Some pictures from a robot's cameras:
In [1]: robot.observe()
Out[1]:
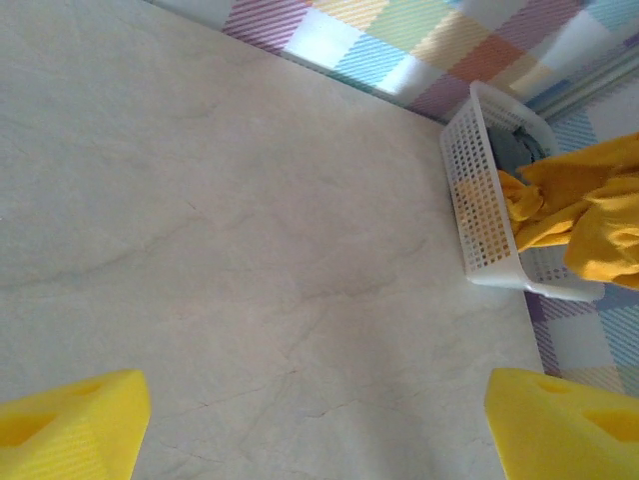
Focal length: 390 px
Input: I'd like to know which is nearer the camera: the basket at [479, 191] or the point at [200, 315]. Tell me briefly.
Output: Looks like the point at [200, 315].
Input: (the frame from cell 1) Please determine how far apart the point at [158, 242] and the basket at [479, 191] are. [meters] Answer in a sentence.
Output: It's about 0.459 m.
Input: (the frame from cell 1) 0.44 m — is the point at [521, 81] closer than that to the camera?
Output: no
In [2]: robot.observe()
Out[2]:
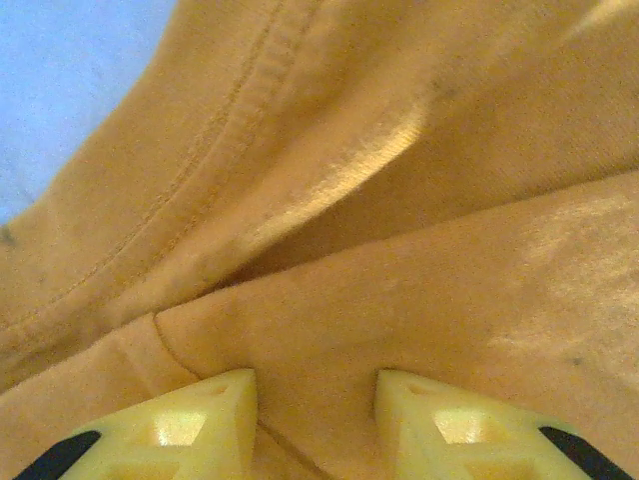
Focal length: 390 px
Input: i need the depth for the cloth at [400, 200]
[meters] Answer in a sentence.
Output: That's 0.081 m.
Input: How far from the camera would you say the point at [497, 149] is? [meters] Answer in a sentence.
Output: It's 0.075 m away.
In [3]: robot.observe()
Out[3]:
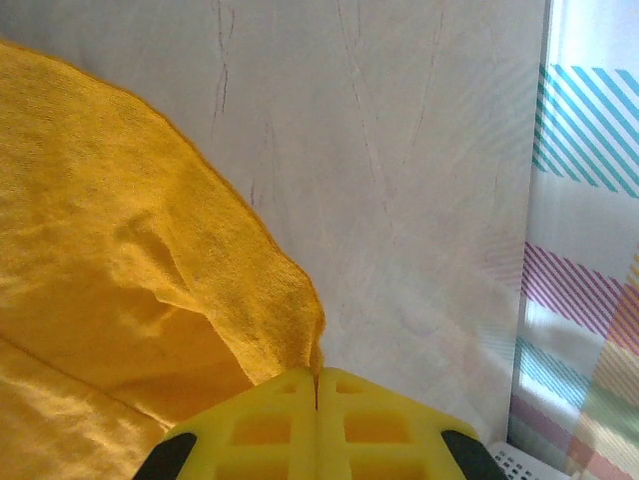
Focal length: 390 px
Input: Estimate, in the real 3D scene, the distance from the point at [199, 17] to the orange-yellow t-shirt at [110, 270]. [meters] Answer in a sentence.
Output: I get 0.093 m.
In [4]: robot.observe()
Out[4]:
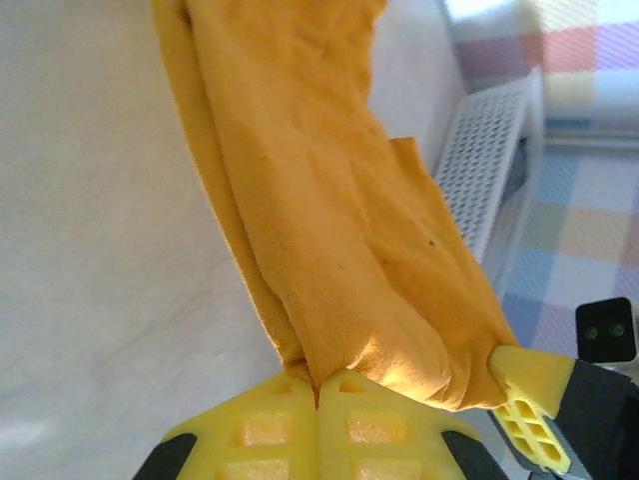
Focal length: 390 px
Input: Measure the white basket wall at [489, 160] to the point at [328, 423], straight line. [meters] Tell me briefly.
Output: Looks like 0.525 m.
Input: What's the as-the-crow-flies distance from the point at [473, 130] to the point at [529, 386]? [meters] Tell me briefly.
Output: 0.445 m
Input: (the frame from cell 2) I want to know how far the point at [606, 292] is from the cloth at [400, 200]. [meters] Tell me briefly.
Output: Straight line: 0.046 m.
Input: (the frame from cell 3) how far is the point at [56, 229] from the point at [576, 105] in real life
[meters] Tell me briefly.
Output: Best guess: 0.299 m.
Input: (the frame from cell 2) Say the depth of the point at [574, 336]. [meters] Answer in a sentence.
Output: It's 0.082 m away.
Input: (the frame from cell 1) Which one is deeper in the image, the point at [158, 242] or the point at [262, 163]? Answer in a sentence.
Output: The point at [262, 163] is further away.
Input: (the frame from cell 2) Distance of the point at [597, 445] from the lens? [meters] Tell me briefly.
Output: Somewhere near 0.088 m.
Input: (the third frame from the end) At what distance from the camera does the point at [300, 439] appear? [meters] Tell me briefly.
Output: Close to 0.096 m.
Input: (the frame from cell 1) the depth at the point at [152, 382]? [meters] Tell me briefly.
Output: 0.332 m.
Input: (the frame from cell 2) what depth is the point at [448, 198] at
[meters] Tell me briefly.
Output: 0.080 m or so.
